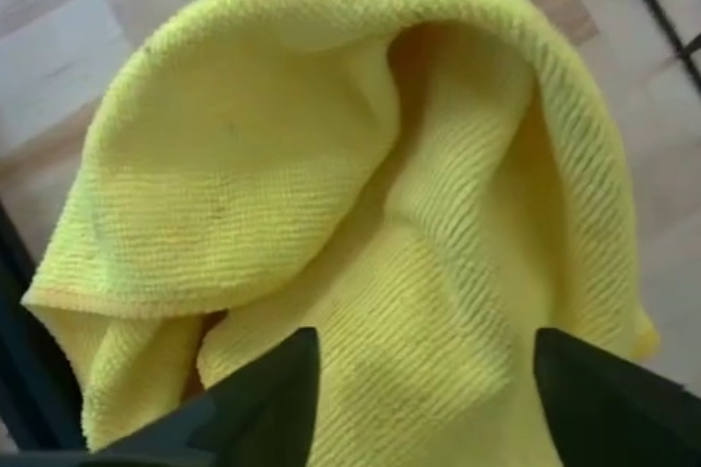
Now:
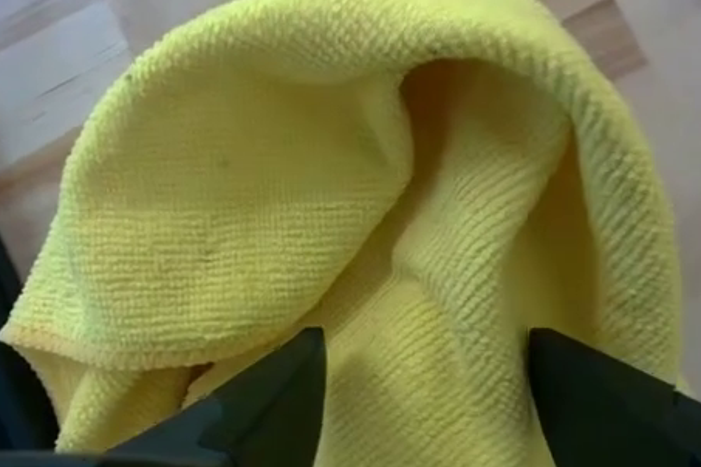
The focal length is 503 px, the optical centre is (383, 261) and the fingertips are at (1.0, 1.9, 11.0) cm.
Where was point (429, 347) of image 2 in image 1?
[422, 280]
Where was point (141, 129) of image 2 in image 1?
[158, 96]
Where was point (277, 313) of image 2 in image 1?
[285, 260]
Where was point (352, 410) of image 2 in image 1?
[357, 338]
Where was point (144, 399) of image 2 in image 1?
[166, 350]
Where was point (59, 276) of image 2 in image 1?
[80, 240]
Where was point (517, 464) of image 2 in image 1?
[504, 374]
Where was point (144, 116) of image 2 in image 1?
[161, 85]
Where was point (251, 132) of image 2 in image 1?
[253, 99]
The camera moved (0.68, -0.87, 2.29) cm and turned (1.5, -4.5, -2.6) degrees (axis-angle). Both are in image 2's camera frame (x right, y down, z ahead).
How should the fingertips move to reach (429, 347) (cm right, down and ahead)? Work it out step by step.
Same point in image 1: (422, 280)
Lens distortion: small
Without the rotation = (422, 280) rotated by (-1.5, 4.5, 2.6) degrees = (461, 296)
Parallax in y = 296 - 347 = -51 px
Pixels from centre = 296 - 261 = 35 px
Depth = (focal length * move down - pixels from centre * move ahead) / parallax = (503 * (-0.87) - 35 * 2.29) / (-51) = (-437.61 - 80.15) / (-51) = -517.76 / (-51) = 10.2 cm
Right of the camera = (x - centre x) * depth / focal length = (429 - 383) * 10.2 / 503 = 0.9 cm
Down from the camera = (y - centre y) * depth / focal length = (347 - 261) * 10.2 / 503 = 1.7 cm
Offset = (right, down, depth) - fingertips = (0.9, 1.7, 10.2) - (1.0, 1.9, 11.0) = (-0.1, -0.2, -0.8) cm
Between the fingers? yes
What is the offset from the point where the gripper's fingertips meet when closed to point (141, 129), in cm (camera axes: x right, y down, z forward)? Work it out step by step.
Same point in image 1: (158, 96)
Lens distortion: small
Without the rotation = (158, 96) rotated by (-1.5, 4.5, 2.6) degrees = (213, 106)
Parallax in x = 213 - 141 = 72 px
Pixels from centre = 213 - 383 = -170 px
Depth = (focal length * move right - pixels from centre * move ahead) / parallax = (503 * 0.68 - (-170) * 2.29) / 72 = (342.04 - (-389.3)) / 72 = 731.34 / 72 = 10.2 cm
Right of the camera = (x - centre x) * depth / focal length = (141 - 383) * 10.2 / 503 = -4.9 cm
Down from the camera = (y - centre y) * depth / focal length = (129 - 261) * 10.2 / 503 = -2.7 cm
Offset = (right, down, depth) - fingertips = (-4.9, -2.7, 10.2) - (1.0, 1.9, 11.0) = (-5.9, -4.6, -0.8) cm
Between the fingers? no
